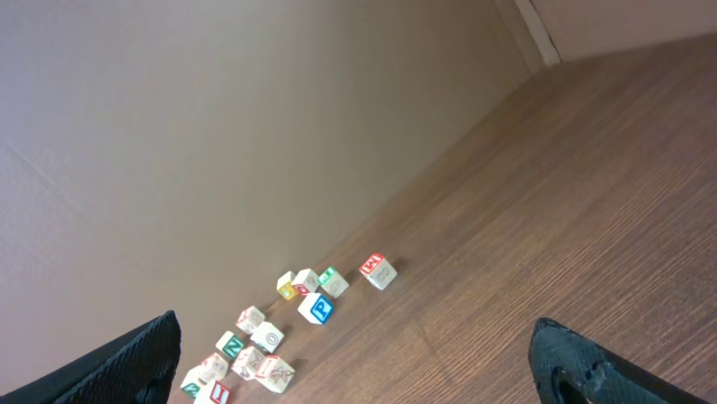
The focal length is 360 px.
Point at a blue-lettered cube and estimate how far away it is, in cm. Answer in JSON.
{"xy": [315, 308], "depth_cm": 48.8}
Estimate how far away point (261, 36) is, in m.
0.54
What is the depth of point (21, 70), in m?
0.47
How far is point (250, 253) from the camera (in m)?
0.62
